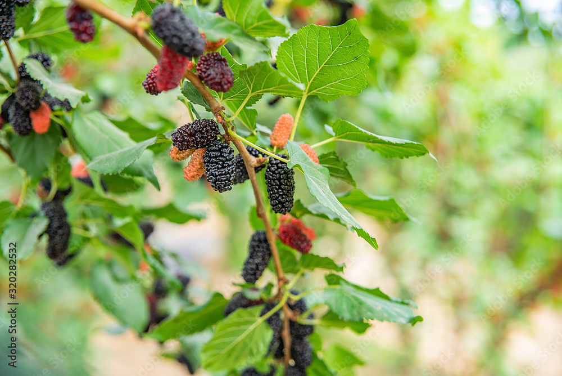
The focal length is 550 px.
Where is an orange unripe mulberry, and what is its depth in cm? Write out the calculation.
Location: (281, 131)
Opposite edges: (275, 147), (289, 113)
Size in the image = √((289 - 275)² + (147 - 113)²) = 37 px
Physical size ≈ 1.8 cm
Distance from the camera = focal length × physical size / size in the image = 550 × 1.8 / 37 = 26.8 cm
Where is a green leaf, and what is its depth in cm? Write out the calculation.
Location: (322, 188)
Opposite edges: (286, 144), (375, 248)
Size in the image = √((375 - 286)² + (248 - 144)²) = 137 px
Physical size ≈ 5.7 cm
Distance from the camera = focal length × physical size / size in the image = 550 × 5.7 / 137 = 22.9 cm
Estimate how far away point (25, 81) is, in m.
0.309
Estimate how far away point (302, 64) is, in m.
0.259
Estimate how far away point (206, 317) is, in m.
0.349
